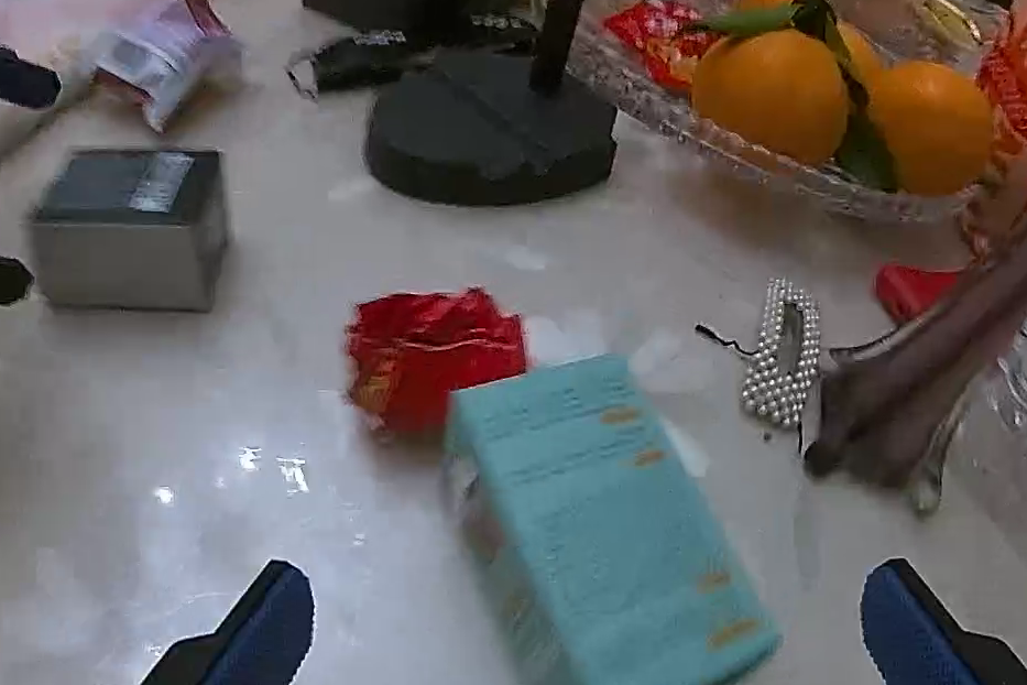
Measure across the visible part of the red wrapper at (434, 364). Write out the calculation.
Physical size ≈ 5.3 cm
Edge pixels: (349, 371), (529, 358)
Size in the image = √((529 - 349)² + (371 - 358)²) = 180 px
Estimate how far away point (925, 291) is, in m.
0.303
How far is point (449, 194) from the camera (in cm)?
26.9
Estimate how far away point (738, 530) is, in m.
0.212
